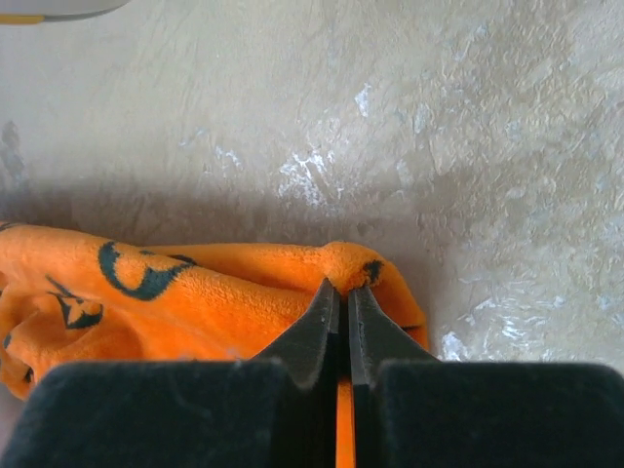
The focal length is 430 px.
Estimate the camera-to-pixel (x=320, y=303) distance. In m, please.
0.114

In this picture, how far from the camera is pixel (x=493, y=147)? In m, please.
0.155

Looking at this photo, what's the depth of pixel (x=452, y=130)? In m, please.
0.162

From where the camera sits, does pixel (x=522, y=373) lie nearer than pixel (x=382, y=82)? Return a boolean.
true

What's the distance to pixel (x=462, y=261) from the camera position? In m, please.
0.176

